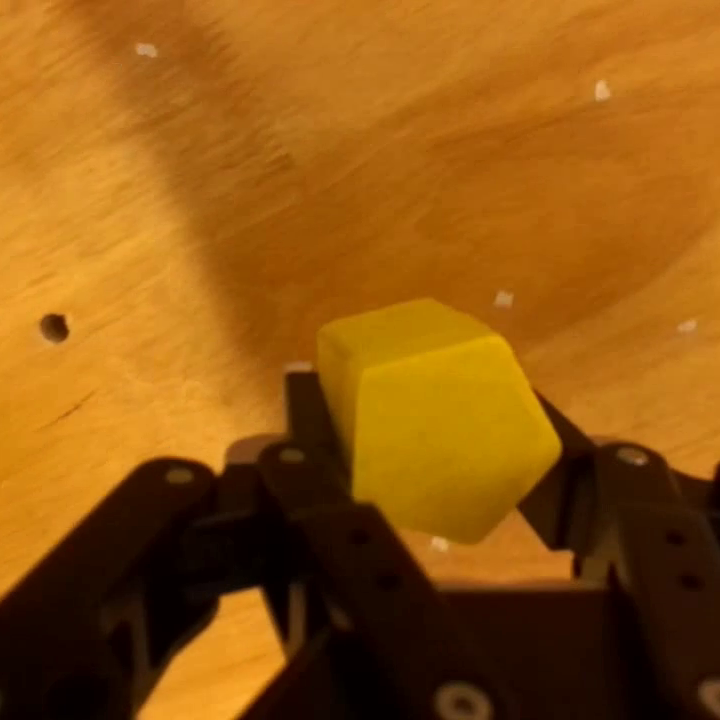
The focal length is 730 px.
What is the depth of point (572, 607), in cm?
9.3
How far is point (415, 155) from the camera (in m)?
0.206
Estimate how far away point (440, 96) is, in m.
0.200
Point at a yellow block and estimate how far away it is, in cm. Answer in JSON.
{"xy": [453, 446], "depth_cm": 13.1}
